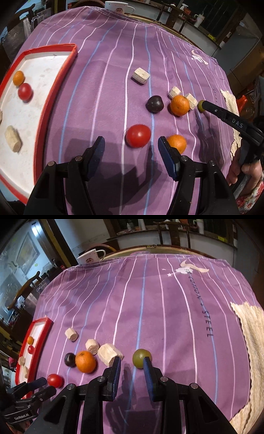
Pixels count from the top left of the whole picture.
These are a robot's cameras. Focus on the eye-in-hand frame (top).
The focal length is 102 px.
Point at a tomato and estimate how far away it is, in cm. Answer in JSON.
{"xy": [138, 135], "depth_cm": 11.7}
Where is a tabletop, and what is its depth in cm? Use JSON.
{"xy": [102, 93], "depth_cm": 15.5}
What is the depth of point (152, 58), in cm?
22.2
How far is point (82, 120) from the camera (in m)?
0.13
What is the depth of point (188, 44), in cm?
39.5
